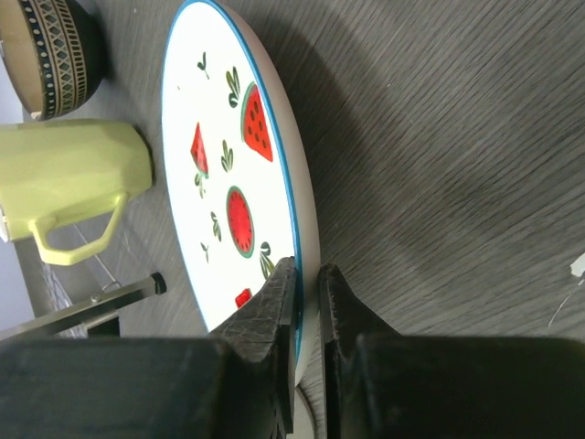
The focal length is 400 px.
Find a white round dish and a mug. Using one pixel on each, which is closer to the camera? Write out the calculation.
White round dish: pixel (235, 159), depth ≈ 21.8 cm
Mug: pixel (59, 169), depth ≈ 27.5 cm
Depths: 21.8 < 27.5
Closer to the camera: white round dish
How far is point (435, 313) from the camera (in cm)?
17.6
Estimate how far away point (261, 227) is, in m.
0.204
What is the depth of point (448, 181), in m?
0.153
